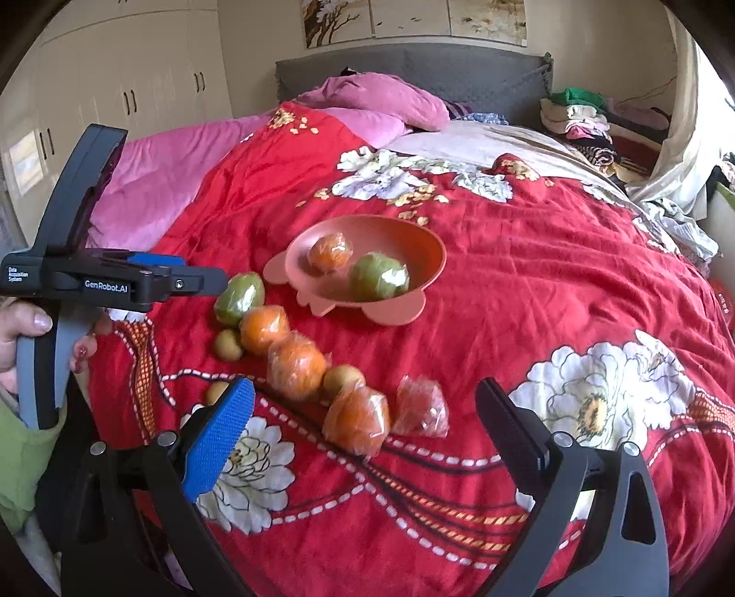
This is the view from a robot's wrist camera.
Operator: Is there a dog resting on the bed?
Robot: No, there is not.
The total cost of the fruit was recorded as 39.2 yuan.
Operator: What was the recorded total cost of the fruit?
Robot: 39.2 yuan
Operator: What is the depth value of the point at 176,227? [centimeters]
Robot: Approx. 37.6 centimetres
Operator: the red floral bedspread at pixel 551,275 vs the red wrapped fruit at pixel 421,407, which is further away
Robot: The red floral bedspread
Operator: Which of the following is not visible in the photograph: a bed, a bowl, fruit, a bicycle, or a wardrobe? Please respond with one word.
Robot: Bicycle
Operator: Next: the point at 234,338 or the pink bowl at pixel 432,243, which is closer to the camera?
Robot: The point at 234,338
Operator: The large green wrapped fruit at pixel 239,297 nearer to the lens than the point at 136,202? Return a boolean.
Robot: True
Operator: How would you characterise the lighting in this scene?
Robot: Bright indoor daylight
